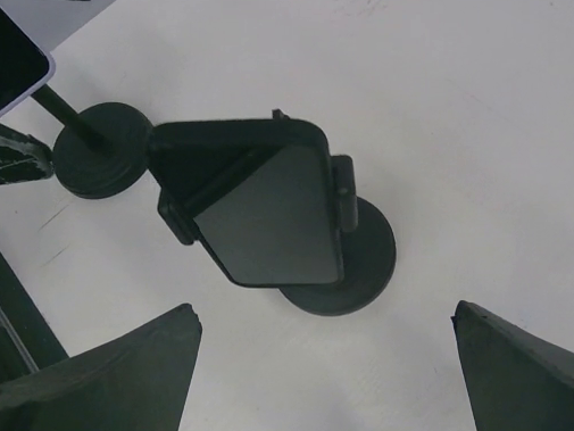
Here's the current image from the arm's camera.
| fingertips to the phone stand at (98, 152) along approach axis | 11.5 in |
| the phone stand at (98, 152) lateral position vs fingertips | left: 9.3 in |
